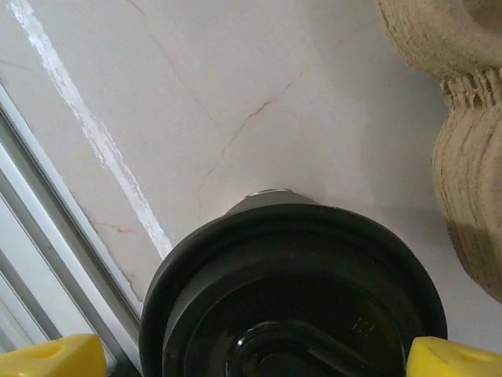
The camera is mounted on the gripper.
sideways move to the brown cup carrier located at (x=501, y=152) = 0.08 meters right
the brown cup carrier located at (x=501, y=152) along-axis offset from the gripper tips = 0.05 meters
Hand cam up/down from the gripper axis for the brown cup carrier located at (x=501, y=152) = up
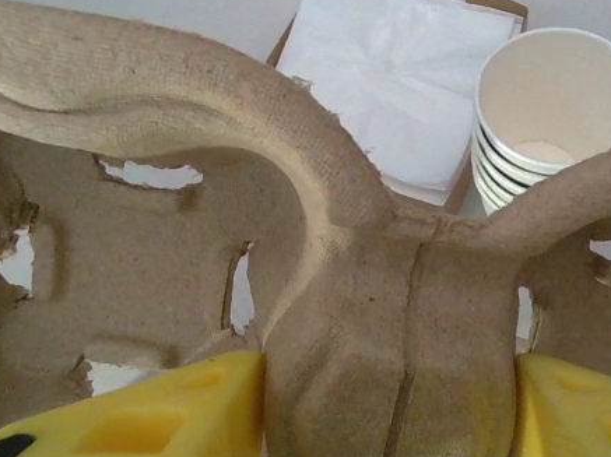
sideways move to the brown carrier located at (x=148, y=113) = 0.03 meters left
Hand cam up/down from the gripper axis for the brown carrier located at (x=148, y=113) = up
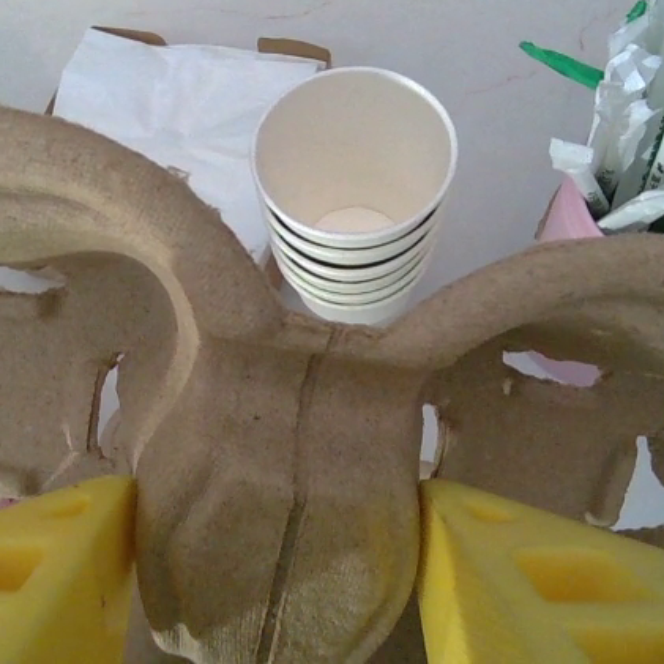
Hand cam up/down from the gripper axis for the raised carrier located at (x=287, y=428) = up
